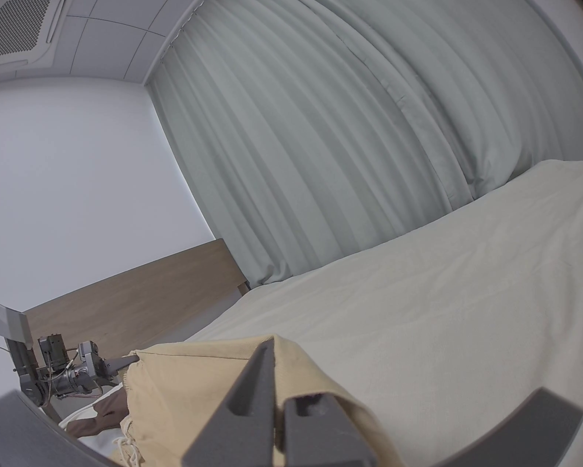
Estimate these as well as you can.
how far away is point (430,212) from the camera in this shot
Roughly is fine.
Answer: about 83 cm
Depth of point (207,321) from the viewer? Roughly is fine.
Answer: about 104 cm
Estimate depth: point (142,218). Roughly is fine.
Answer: about 106 cm
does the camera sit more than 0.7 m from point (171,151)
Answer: yep
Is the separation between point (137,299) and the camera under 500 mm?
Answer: nope
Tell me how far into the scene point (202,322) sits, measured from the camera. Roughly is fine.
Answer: about 101 cm
